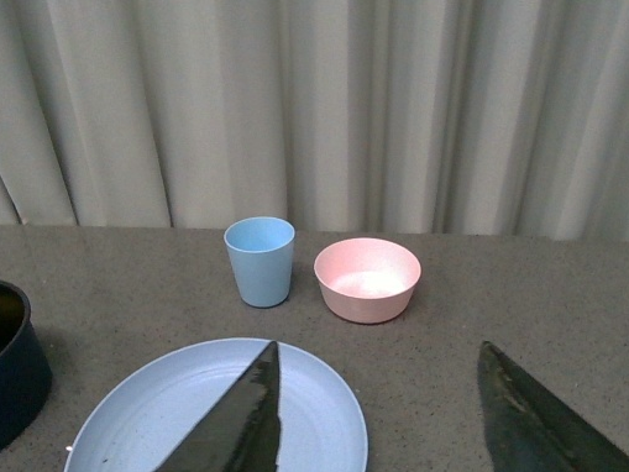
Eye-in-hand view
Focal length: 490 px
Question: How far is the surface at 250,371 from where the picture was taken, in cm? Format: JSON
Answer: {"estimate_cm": 8.9}

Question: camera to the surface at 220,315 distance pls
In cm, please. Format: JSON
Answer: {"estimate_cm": 55.6}

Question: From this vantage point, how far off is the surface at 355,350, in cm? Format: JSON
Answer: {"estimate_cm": 49.9}

